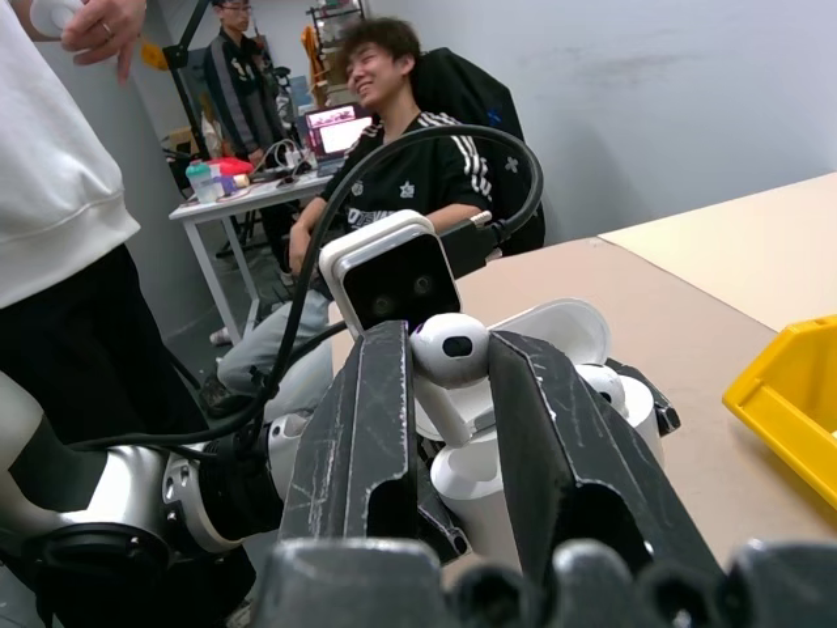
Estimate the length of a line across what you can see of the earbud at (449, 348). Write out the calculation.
Actual size: about 1.5 cm
Edge pixels: (449, 314), (449, 387)
Apparent size = 387 - 314 = 73 px
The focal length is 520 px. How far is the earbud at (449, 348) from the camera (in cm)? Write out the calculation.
Depth = focal length * actual size / apparent size = 520 * 1.5 / 73 = 10.7 cm
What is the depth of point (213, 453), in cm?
29.4
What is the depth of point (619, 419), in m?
0.069
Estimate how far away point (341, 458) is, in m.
0.062
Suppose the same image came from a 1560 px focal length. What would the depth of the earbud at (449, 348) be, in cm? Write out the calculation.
Depth = focal length * actual size / apparent size = 1560 * 1.5 / 73 = 32.1 cm
